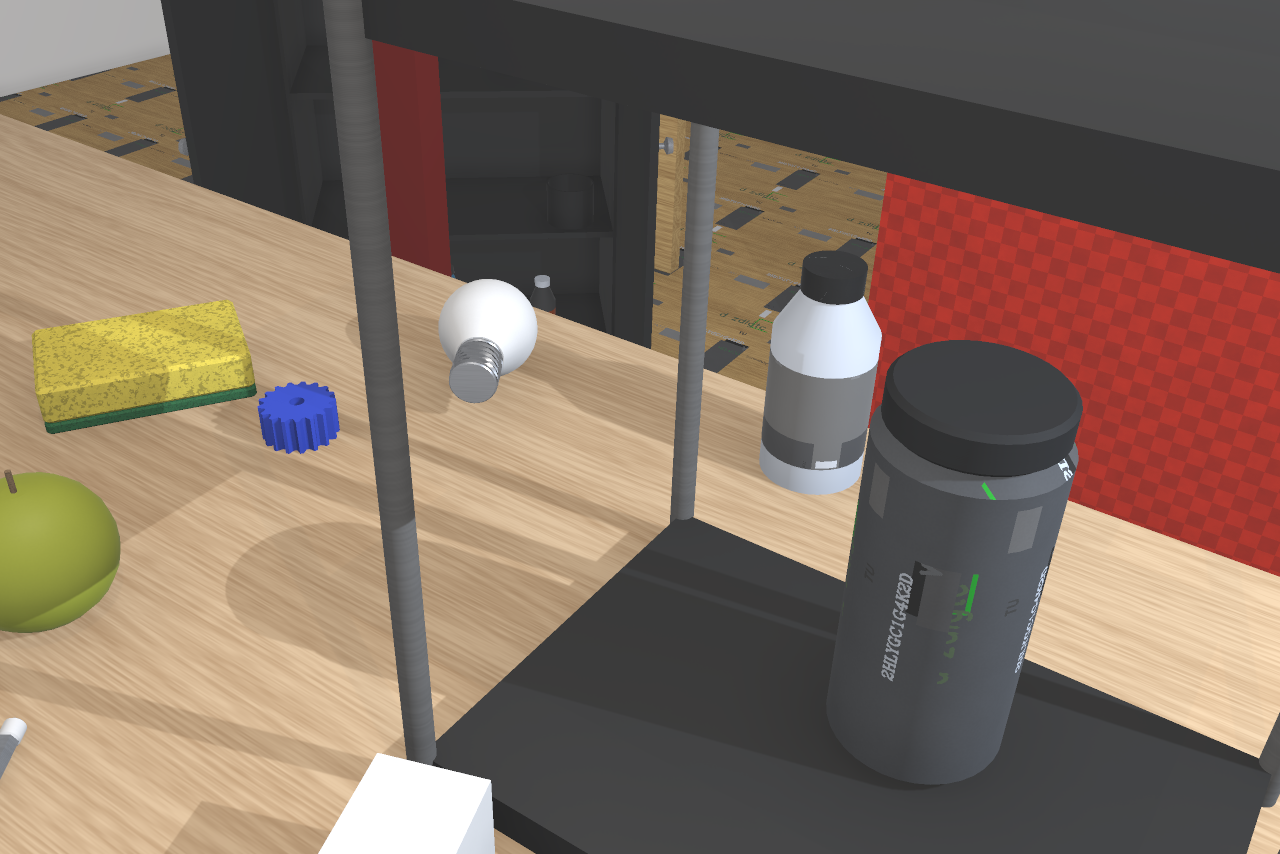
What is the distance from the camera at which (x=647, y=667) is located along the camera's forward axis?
19.25 inches

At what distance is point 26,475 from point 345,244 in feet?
1.177

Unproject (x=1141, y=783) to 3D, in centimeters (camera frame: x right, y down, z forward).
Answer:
(18.0, 12.8, 44.7)

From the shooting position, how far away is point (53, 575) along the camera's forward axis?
1.606 ft

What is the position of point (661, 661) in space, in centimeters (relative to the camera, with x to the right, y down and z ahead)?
(0.9, 9.3, 49.2)

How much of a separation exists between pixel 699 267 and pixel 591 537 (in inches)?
5.94

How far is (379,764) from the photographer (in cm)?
40.6

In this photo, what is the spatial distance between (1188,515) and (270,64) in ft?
5.517

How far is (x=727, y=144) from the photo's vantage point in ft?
11.583

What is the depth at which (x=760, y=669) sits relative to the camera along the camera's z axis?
0.490 m

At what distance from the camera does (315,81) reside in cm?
219.6

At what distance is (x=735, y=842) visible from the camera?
42.1 cm

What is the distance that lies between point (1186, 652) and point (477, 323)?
1.233 ft

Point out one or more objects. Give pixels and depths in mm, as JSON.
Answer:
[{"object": "sponge", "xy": [140, 365], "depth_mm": 648}, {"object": "gear", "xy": [298, 417], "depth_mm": 625}]

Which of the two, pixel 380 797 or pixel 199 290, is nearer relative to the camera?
pixel 380 797

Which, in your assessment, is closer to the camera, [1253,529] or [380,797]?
[380,797]

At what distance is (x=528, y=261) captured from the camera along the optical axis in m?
2.670

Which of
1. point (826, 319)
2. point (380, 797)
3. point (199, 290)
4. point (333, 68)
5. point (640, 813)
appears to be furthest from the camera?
point (199, 290)
